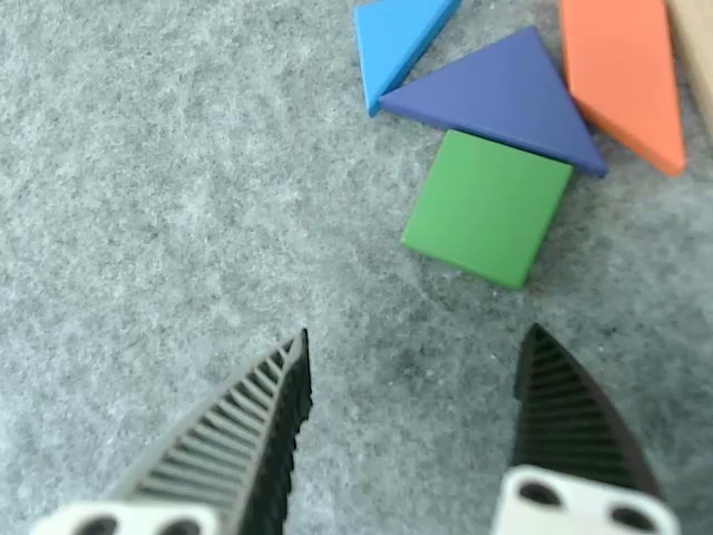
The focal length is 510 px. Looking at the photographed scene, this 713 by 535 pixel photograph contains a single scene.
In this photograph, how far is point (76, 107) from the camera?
17.4 cm

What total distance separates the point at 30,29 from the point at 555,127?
18.2 cm

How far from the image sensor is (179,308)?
15.3cm

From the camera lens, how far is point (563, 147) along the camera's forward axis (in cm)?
12.0

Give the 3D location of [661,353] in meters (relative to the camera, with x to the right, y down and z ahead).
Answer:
(0.074, 0.022, 0.120)

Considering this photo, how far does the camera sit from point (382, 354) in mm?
134

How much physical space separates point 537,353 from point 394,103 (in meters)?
0.072

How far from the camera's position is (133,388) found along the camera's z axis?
0.153m

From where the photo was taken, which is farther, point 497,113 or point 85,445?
point 85,445

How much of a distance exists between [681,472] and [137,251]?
15.7cm

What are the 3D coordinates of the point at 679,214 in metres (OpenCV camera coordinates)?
(0.082, -0.012, 0.125)

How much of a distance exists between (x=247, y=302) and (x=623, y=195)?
0.342 ft

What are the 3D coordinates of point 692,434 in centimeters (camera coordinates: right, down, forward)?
(8.0, 4.0, 11.6)

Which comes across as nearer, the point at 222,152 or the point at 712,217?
the point at 712,217

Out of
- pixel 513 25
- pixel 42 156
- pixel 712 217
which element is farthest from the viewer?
pixel 42 156

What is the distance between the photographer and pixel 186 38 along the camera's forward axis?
0.563 ft

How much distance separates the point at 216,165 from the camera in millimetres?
159

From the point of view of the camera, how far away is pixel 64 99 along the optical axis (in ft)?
0.579

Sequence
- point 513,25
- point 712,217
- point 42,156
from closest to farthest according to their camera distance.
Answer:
1. point 712,217
2. point 513,25
3. point 42,156

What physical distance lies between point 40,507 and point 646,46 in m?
0.208

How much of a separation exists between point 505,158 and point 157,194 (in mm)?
106

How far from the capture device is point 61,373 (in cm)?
15.9

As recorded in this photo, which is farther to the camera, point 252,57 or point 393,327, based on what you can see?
point 252,57
